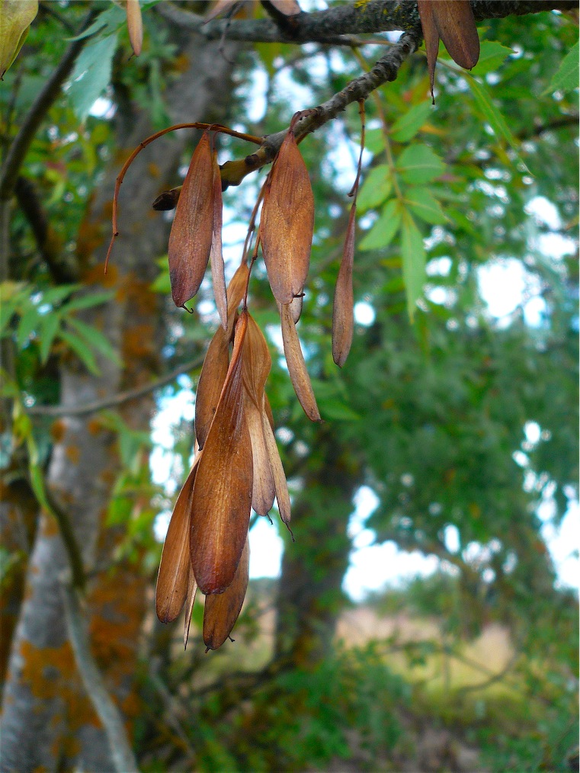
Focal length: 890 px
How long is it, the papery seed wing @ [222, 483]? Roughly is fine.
4 cm
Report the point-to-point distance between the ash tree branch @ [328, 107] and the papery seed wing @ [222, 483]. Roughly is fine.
6 cm
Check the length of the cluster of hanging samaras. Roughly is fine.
8 cm
